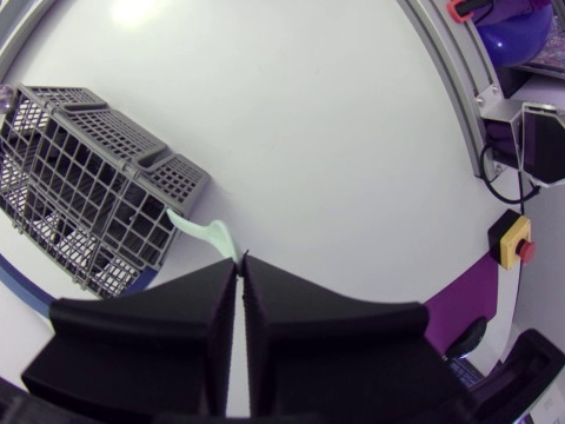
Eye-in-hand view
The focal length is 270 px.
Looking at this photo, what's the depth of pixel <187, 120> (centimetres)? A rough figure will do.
about 27 centimetres
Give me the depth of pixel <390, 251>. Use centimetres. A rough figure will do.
about 36 centimetres
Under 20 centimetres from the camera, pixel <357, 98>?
no
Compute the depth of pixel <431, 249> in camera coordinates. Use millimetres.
about 365 millimetres
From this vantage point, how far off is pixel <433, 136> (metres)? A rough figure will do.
about 0.30 metres
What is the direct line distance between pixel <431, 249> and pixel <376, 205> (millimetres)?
about 134 millimetres
